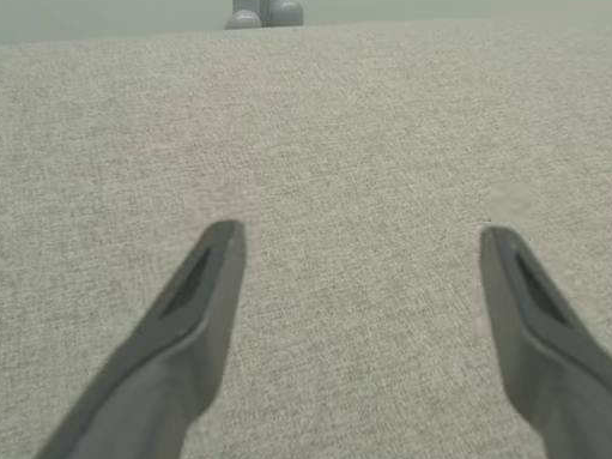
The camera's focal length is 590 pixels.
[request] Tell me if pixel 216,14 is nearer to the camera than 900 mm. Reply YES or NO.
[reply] YES.
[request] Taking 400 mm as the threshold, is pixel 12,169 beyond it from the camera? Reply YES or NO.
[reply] NO.
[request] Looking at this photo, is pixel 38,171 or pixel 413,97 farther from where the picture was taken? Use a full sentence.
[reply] Comparing how far pixel 38,171 and pixel 413,97 are from the camera, the farther is pixel 413,97.
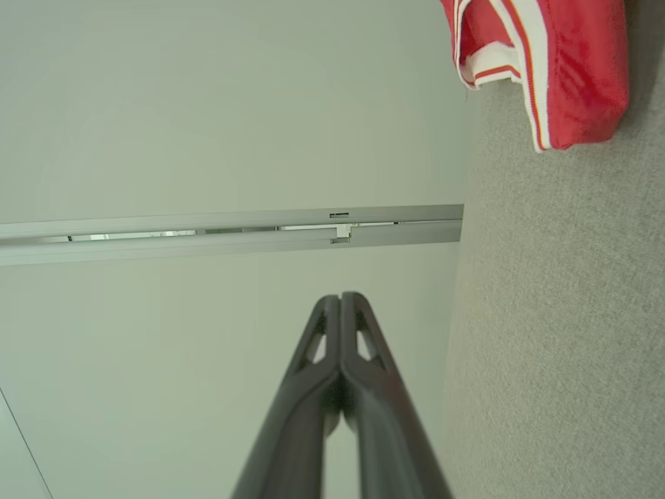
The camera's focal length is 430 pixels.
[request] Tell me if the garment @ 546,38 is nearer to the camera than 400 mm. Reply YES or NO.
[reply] YES.
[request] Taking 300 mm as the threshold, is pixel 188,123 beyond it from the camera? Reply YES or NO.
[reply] YES.
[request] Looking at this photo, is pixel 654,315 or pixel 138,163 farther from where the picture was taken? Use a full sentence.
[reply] Comparing how far pixel 654,315 and pixel 138,163 are from the camera, the farther is pixel 138,163.
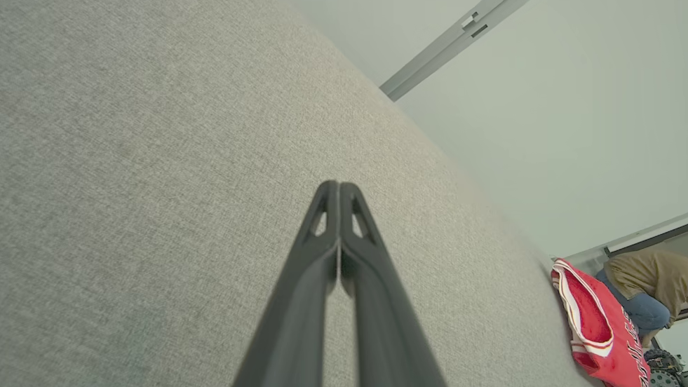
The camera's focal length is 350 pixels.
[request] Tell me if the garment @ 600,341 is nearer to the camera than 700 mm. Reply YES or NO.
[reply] YES.
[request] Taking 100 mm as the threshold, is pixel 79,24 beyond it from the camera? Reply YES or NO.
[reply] YES.
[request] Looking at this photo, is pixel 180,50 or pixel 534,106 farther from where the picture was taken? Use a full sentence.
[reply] Comparing how far pixel 180,50 and pixel 534,106 are from the camera, the farther is pixel 534,106.
